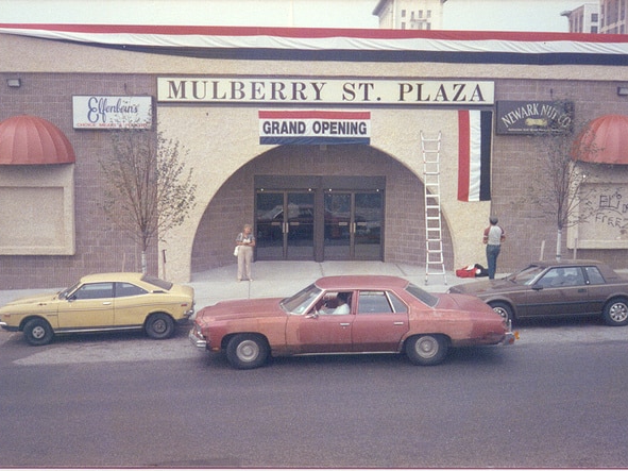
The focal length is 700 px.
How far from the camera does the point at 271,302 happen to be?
11.2 metres

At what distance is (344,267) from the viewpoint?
19.7 meters

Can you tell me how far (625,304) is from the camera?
12791mm

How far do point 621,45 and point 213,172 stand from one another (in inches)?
427

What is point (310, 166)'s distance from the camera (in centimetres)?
2017

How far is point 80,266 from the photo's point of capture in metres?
17.4

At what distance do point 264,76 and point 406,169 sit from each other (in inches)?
197

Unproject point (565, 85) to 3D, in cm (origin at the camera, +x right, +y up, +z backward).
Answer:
(639, 380, -1780)

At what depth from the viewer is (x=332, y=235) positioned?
2065 cm

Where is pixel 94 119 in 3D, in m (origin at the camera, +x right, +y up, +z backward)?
(-5.38, 2.83, -17.03)

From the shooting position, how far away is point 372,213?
20549mm

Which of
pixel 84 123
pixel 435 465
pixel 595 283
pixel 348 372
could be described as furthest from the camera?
pixel 84 123

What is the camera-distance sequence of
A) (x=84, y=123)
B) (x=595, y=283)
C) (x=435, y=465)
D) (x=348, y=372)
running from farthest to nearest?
(x=84, y=123)
(x=595, y=283)
(x=348, y=372)
(x=435, y=465)

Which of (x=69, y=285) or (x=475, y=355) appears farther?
(x=69, y=285)

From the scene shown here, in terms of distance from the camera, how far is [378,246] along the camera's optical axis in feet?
67.9

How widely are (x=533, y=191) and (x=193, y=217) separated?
8598mm

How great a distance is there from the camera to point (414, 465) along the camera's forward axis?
21.9 ft

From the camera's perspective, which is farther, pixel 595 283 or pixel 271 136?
pixel 271 136

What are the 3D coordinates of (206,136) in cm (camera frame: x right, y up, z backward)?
(-266, 245, -1730)

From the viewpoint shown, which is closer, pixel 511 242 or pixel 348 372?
pixel 348 372

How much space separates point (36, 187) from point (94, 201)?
57.1 inches

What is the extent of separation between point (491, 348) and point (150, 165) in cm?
820

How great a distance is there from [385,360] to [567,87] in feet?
34.8
